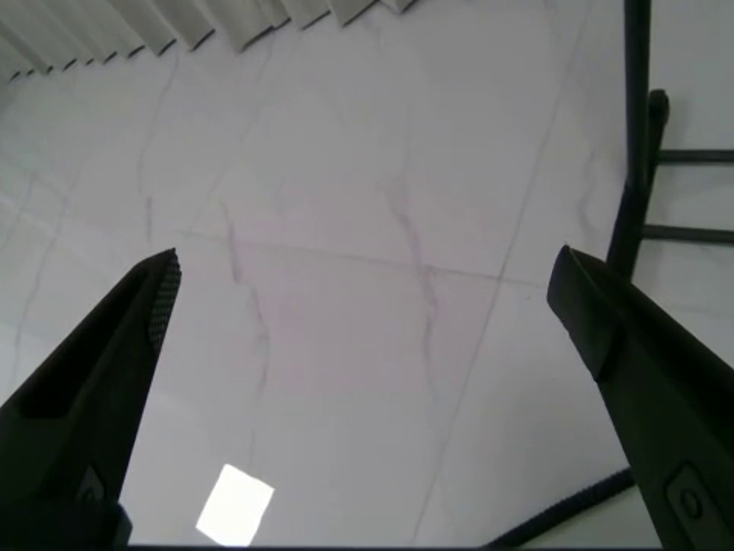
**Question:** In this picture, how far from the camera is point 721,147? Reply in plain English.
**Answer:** The depth is 81.6 centimetres.

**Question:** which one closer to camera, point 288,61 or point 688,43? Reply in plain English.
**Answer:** Point 688,43.

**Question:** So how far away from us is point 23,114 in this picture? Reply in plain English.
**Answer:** Depth: 214.9 centimetres.

